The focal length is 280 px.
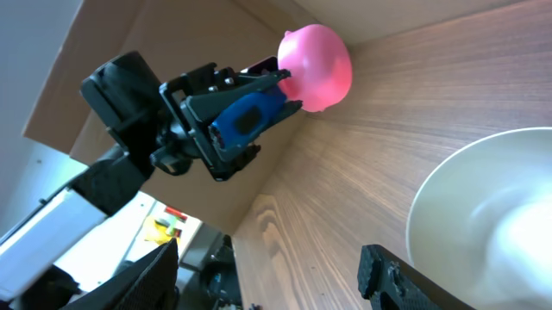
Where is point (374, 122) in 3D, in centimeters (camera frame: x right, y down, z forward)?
(21.9, -6.8, 60.1)

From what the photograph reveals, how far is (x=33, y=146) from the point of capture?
1950mm

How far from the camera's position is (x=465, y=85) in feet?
1.441

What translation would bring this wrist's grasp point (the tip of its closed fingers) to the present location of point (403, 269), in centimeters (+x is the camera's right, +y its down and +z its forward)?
(3.4, -0.5, -2.2)

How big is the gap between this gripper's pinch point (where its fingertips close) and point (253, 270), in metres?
0.727

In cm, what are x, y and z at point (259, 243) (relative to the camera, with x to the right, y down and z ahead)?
(-4.0, 25.7, 80.7)

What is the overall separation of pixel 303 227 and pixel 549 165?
0.473m

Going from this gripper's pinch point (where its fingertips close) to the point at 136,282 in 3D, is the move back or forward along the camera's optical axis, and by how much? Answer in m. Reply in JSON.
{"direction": "back", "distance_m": 0.028}

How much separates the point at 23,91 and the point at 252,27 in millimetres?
1881

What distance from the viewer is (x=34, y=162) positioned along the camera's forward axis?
1.980m

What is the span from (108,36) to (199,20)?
0.262 metres

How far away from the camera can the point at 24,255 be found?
313 millimetres

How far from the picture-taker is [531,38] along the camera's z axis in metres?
0.381

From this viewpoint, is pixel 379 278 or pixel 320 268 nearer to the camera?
pixel 379 278

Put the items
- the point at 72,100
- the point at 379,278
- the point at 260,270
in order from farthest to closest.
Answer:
the point at 72,100, the point at 260,270, the point at 379,278

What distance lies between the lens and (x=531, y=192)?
0.253 metres

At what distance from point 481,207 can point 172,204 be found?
0.890 m

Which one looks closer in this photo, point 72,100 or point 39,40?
point 72,100

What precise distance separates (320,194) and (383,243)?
235 mm

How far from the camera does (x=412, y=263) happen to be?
25.9 centimetres

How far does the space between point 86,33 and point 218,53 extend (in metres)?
0.367

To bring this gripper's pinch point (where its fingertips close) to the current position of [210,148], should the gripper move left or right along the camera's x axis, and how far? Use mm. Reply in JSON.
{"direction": "left", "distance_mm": 53}

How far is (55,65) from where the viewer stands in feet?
2.573

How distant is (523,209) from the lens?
0.845ft

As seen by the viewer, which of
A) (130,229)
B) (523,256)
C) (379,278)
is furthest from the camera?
(130,229)

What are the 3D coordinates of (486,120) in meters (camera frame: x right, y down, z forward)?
(0.291, -0.046, 0.379)
